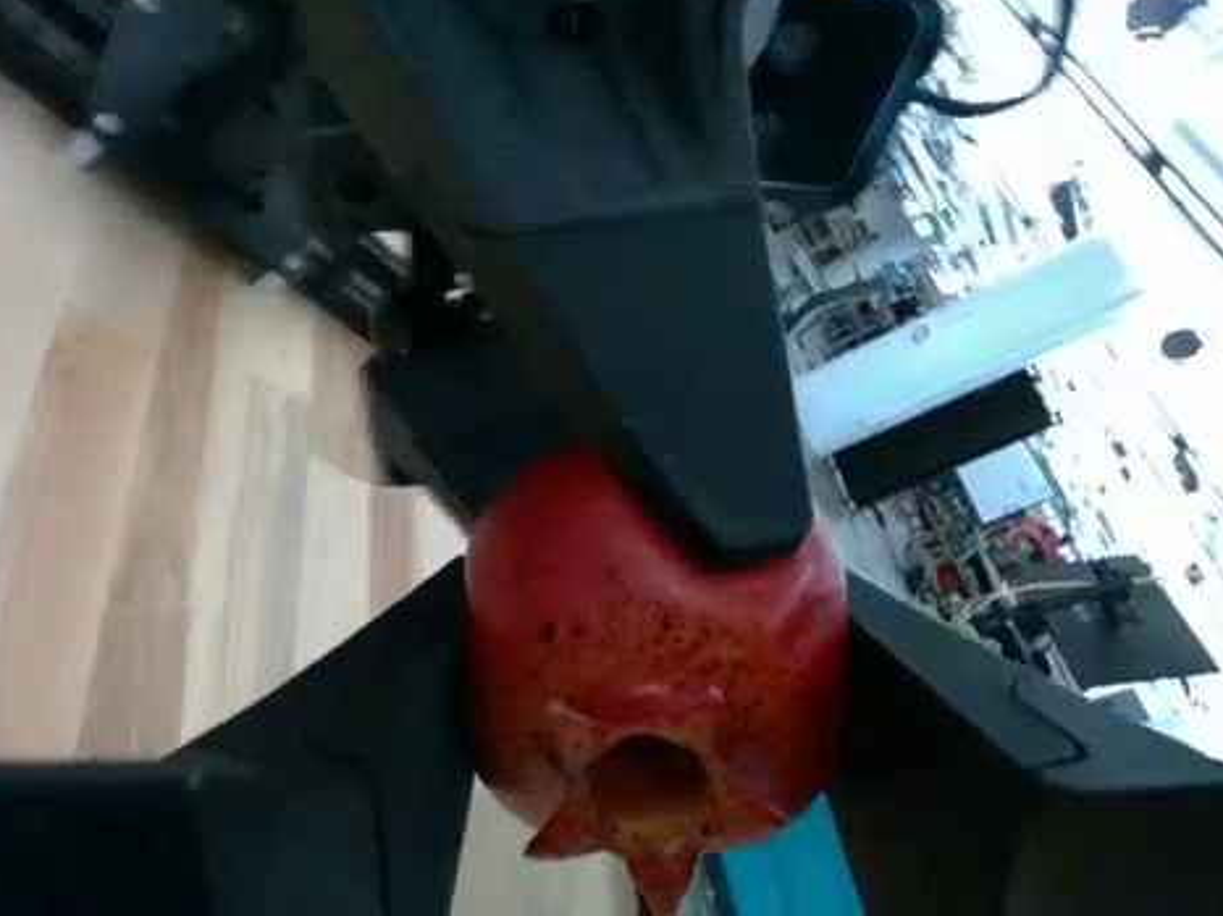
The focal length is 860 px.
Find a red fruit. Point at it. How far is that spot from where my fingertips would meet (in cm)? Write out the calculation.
Where the fingertips would meet: at (643, 593), depth ≈ 10.9 cm
Red fruit: at (654, 662), depth ≈ 7.6 cm
Forward = object depth - fingertip depth = 7.6 - 10.9 = -3.3 cm
Right of the fingertips ≈ -0.2 cm
Down from the fingertips ≈ 0.1 cm
Distance = √(forward² + right² + down²) = √((-3.3)² + (-0.2)² + 0.1²) = 3.3 cm
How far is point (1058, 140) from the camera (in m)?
4.09
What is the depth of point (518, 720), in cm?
7.9
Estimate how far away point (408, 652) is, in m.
0.08
